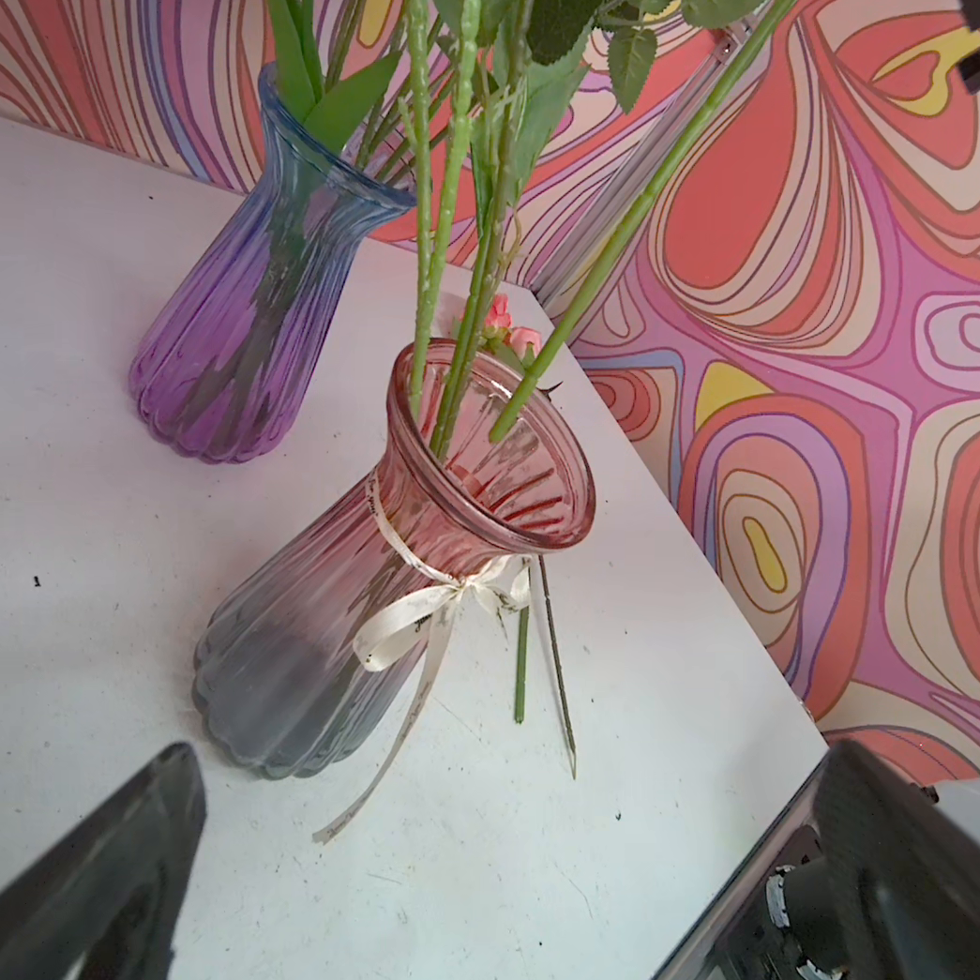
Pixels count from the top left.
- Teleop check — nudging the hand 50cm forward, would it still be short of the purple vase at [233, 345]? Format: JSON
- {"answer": false}
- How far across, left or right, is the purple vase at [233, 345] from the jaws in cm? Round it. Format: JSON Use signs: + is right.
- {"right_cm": -16}
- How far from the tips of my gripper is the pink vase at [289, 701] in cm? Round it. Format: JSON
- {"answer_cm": 23}
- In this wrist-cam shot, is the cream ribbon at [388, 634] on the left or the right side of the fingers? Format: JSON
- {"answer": "left"}
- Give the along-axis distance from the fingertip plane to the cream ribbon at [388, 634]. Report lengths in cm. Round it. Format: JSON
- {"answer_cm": 13}
